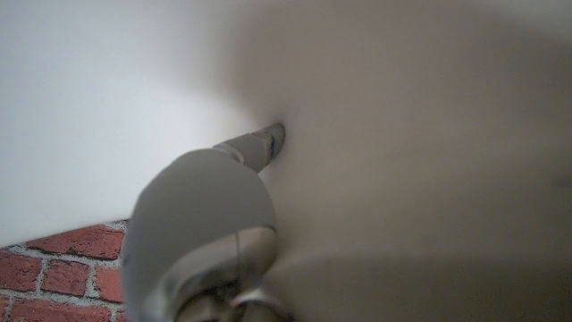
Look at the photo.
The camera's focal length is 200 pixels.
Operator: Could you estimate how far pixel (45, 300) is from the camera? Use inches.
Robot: 14.7 inches.
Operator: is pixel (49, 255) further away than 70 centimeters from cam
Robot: No.
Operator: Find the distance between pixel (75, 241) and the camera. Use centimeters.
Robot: 39.1 centimeters.
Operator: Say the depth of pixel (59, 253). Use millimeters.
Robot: 387 millimeters.
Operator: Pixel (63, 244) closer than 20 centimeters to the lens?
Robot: No.
